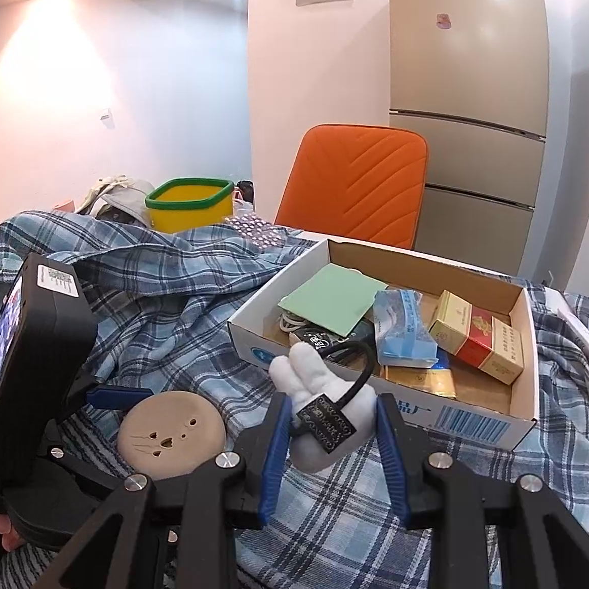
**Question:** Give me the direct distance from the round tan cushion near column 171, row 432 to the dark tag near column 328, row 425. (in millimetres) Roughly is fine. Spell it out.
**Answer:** one hundred forty-one millimetres

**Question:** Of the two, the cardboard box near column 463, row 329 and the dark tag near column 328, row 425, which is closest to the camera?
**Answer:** the dark tag

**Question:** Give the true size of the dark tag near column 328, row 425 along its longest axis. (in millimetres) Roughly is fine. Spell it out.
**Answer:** eighteen millimetres

